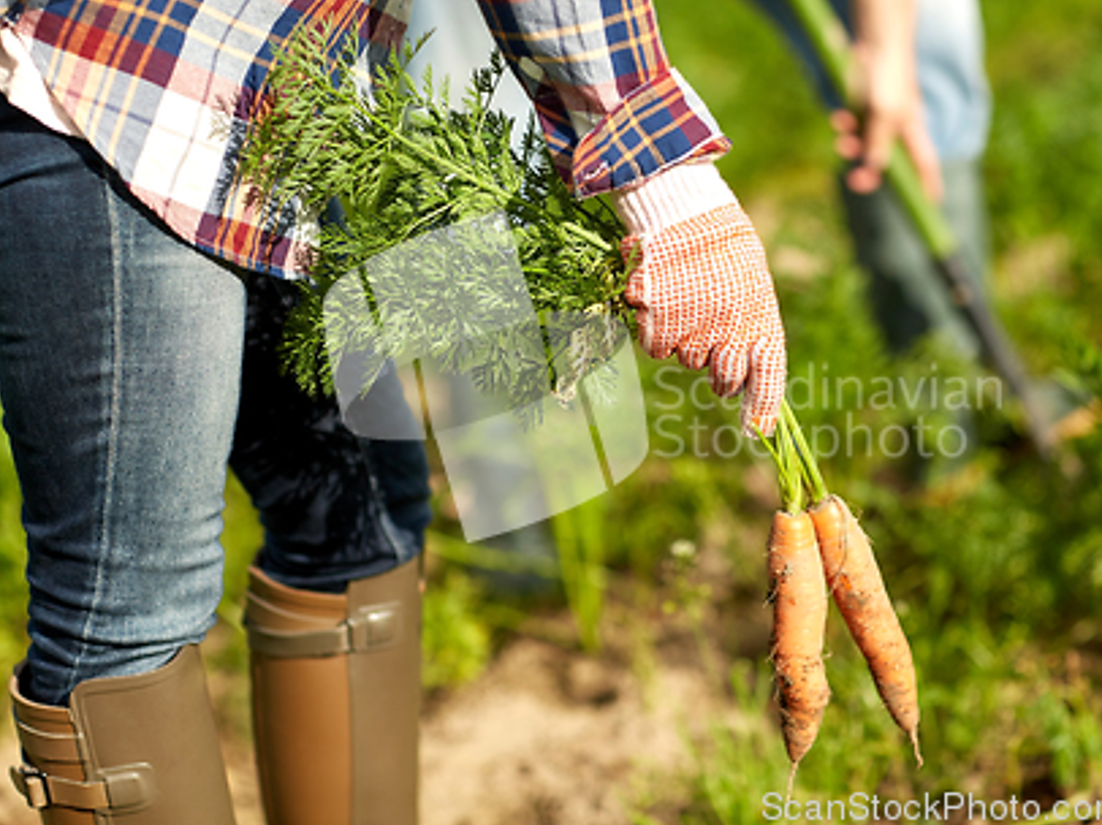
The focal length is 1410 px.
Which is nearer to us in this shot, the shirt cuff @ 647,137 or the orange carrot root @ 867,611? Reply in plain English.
Between the shirt cuff @ 647,137 and the orange carrot root @ 867,611, the one that comes first in depth is the shirt cuff.

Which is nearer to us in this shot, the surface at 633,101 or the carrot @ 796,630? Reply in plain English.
Between the surface at 633,101 and the carrot @ 796,630, the one that comes first in depth is the surface at 633,101.

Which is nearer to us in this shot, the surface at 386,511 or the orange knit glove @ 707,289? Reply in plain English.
Between the surface at 386,511 and the orange knit glove @ 707,289, the one that comes first in depth is the orange knit glove @ 707,289.

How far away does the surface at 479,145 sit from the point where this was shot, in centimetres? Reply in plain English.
In camera coordinates, the surface at 479,145 has a depth of 85.9 centimetres.

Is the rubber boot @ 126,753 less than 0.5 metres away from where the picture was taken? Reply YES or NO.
NO

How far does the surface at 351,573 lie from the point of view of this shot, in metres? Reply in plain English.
The estimated depth of the surface at 351,573 from the camera is 1.003 metres.

